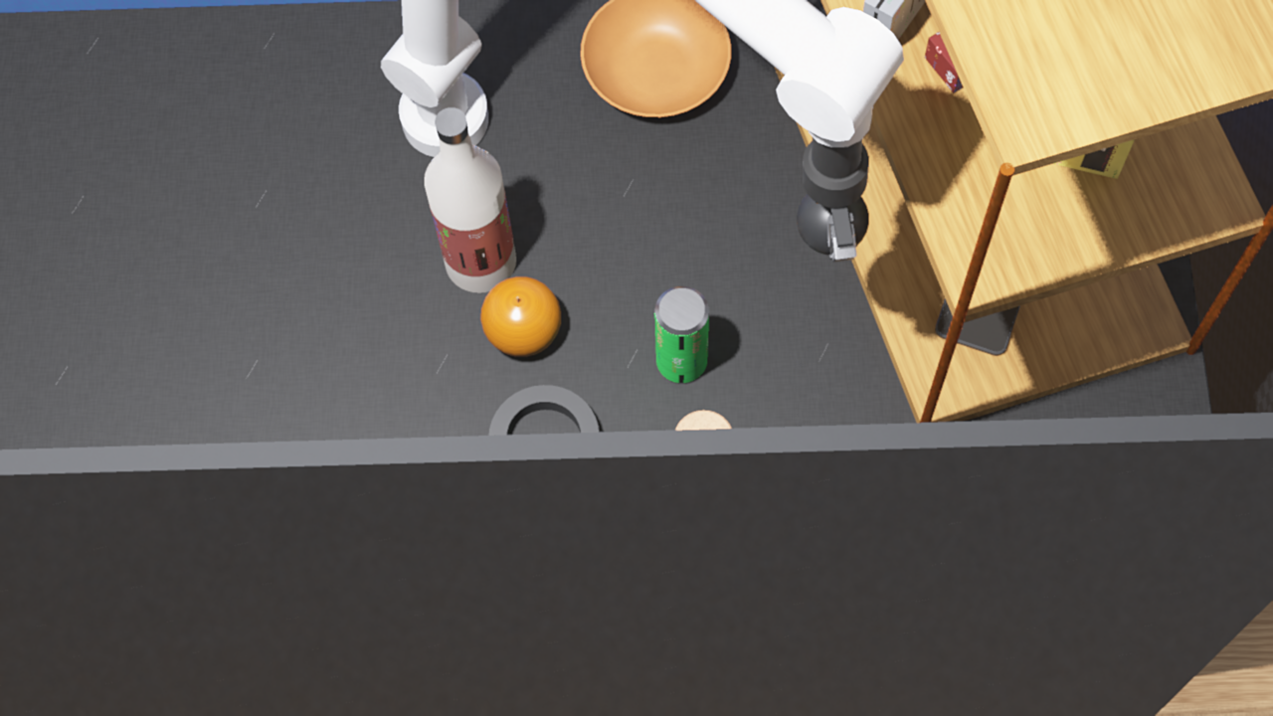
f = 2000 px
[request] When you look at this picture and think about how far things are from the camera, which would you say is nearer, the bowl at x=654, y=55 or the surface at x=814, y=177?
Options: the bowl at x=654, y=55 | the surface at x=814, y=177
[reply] the surface at x=814, y=177
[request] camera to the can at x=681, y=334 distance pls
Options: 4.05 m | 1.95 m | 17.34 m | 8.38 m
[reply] 1.95 m
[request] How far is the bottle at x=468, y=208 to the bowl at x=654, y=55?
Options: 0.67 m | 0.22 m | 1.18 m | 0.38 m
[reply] 0.38 m
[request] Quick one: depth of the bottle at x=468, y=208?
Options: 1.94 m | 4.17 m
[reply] 1.94 m
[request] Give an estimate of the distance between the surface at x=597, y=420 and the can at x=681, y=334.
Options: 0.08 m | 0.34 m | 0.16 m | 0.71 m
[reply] 0.16 m
